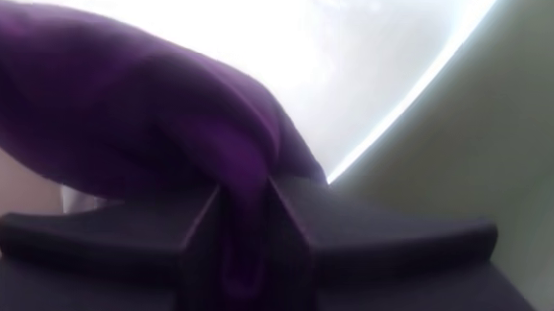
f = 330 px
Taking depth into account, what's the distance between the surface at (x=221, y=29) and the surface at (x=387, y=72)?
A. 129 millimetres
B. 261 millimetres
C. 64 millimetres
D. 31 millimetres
B

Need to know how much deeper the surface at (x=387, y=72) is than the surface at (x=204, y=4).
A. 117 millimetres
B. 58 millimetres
A

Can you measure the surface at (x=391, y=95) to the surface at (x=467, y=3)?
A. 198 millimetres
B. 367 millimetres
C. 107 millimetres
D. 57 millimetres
A

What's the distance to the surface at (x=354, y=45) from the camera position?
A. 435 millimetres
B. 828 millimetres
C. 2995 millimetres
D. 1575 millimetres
A

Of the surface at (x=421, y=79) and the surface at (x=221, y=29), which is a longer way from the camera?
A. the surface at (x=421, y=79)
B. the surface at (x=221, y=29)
A

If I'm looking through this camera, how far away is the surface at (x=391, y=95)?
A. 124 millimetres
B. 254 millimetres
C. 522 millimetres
C

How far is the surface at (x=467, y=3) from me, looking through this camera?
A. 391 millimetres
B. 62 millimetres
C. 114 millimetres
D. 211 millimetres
A

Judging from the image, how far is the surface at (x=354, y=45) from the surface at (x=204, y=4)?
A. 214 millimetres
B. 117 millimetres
A

